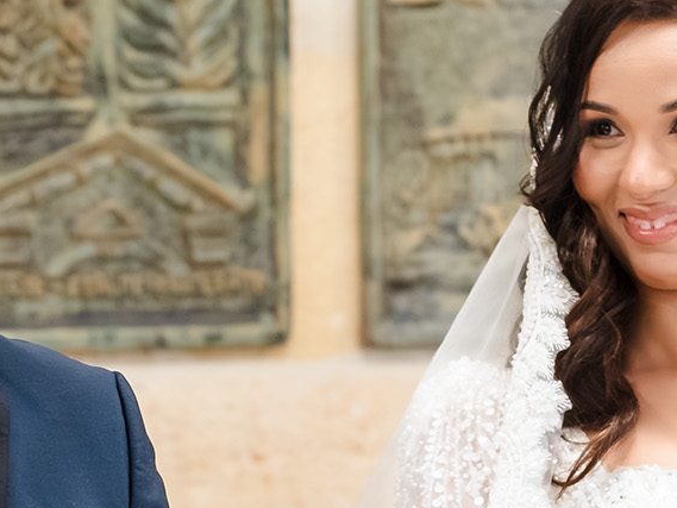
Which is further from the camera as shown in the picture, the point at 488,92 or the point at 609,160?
the point at 488,92

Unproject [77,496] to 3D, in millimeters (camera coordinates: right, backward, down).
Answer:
(-312, -2201, 290)

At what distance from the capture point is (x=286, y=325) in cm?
402

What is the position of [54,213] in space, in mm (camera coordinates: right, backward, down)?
(-603, -3915, -86)

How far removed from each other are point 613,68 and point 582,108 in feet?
0.23

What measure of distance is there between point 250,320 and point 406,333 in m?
0.35

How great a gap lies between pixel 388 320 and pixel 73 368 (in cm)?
181

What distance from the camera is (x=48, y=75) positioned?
391cm

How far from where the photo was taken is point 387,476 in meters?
2.77

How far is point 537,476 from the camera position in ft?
8.25

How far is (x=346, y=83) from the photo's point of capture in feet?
13.4

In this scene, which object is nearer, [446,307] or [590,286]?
[590,286]

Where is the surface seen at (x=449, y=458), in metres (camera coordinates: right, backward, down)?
(0.15, -2.55, 0.28)

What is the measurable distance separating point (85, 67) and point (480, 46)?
869 mm

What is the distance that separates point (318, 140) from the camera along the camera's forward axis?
4.07 metres

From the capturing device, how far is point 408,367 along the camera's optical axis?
411cm

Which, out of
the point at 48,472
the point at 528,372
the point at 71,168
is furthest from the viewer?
the point at 71,168

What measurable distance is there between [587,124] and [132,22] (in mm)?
1598

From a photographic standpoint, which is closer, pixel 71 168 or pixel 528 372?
pixel 528 372

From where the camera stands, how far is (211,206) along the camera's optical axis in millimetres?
3980

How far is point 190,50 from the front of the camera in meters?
3.98

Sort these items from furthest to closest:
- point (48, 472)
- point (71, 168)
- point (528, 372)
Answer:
point (71, 168) → point (528, 372) → point (48, 472)

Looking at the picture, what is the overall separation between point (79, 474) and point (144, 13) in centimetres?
191
